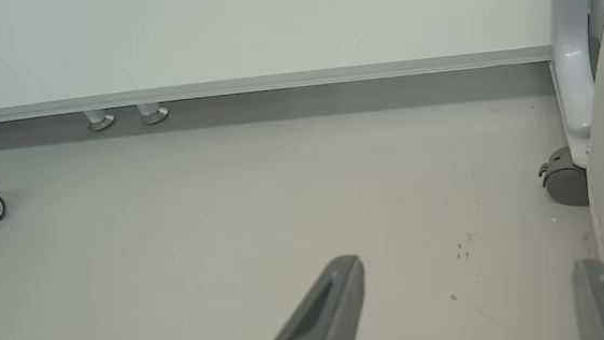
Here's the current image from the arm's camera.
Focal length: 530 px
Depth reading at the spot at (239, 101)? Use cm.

90.8

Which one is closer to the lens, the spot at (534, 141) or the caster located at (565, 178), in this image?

caster located at (565, 178)

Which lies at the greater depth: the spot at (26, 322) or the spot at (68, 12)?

spot at (68, 12)

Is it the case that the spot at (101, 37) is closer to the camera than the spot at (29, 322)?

no

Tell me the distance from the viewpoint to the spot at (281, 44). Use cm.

73.1

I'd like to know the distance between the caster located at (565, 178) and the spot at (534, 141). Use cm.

12.6

